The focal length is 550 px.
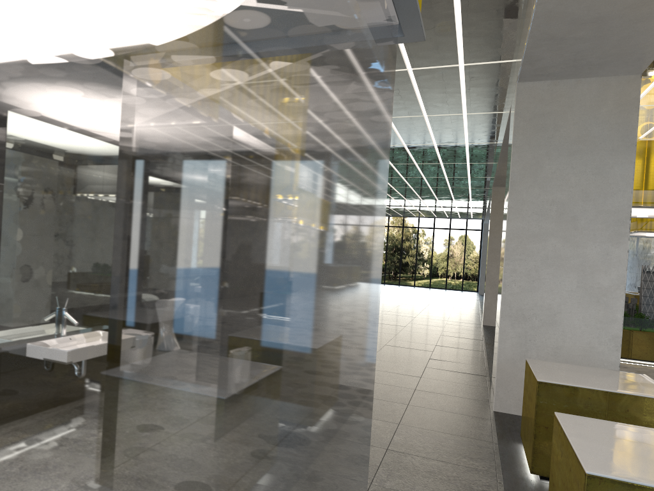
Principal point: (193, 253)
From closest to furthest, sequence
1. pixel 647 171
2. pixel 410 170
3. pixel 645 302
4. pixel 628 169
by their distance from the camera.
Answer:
pixel 628 169
pixel 647 171
pixel 645 302
pixel 410 170

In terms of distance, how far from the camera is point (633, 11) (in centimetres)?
619

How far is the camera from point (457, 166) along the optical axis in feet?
66.1

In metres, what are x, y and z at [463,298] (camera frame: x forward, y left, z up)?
(35.94, -17.75, -2.93)

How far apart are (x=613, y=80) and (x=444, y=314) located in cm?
1771

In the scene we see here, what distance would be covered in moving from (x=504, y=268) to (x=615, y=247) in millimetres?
1508

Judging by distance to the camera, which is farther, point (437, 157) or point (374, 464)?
point (437, 157)

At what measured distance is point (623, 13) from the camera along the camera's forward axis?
6.23m

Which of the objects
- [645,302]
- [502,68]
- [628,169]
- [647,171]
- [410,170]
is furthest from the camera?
[410,170]

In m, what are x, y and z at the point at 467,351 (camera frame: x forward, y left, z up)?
(14.62, -7.32, -2.63)

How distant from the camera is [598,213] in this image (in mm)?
8336

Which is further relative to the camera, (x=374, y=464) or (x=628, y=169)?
(x=628, y=169)

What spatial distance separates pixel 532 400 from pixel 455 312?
20784mm

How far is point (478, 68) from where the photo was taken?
9.80 meters

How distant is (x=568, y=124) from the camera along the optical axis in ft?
28.0

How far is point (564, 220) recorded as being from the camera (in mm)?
8529

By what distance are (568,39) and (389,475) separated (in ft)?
19.6

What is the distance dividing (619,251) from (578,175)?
4.22 feet

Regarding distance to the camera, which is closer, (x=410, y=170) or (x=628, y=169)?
(x=628, y=169)

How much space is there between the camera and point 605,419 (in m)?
5.78

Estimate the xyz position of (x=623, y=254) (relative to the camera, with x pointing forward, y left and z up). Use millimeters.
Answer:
(8187, -6436, -5)

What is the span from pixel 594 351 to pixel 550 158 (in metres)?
3.05

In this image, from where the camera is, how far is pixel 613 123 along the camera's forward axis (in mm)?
8261
